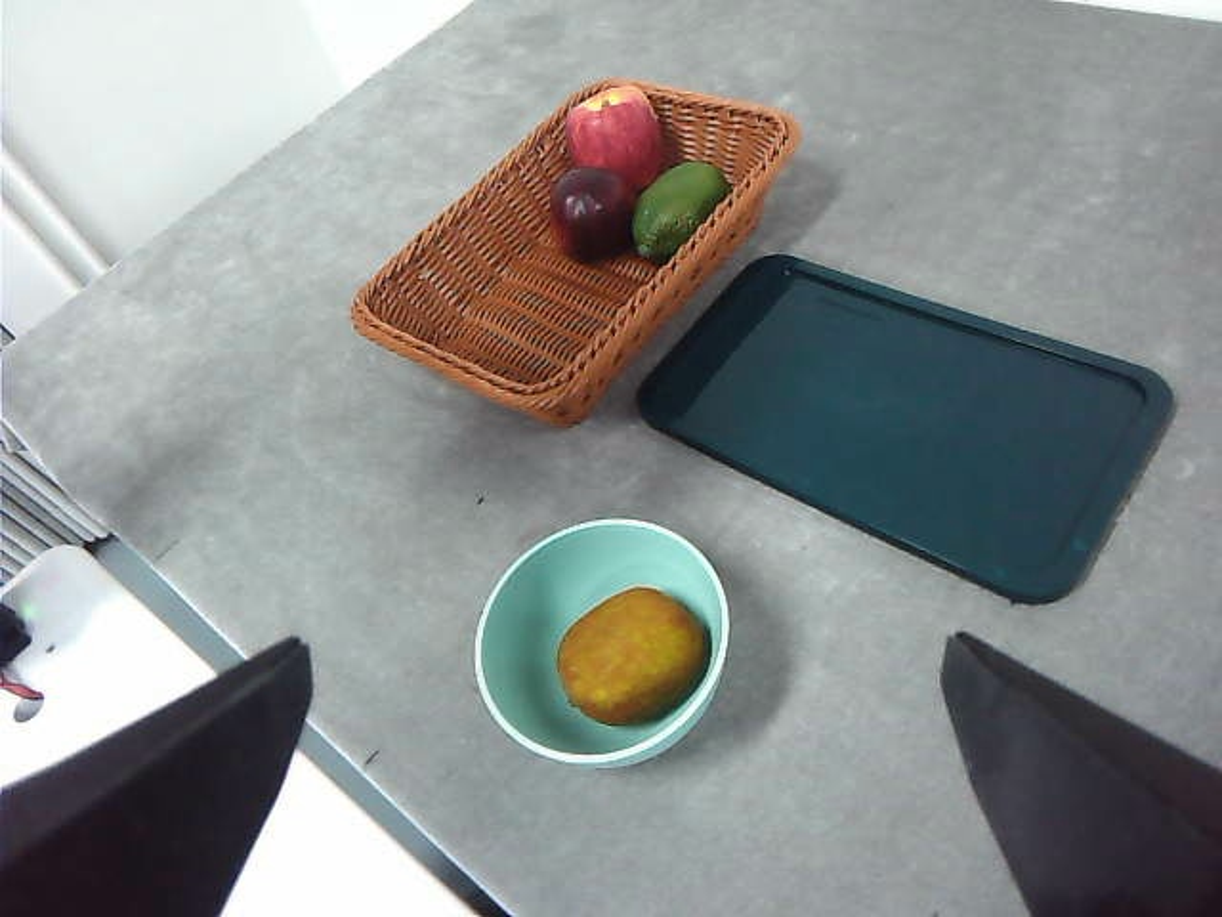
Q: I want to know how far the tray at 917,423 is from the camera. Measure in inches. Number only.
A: 19.1
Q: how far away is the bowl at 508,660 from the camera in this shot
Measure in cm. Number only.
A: 41.3
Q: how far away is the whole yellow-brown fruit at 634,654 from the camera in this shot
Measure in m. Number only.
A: 0.394
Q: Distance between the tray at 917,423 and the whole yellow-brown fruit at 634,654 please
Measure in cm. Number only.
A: 21.5
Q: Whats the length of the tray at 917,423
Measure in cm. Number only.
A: 26.9
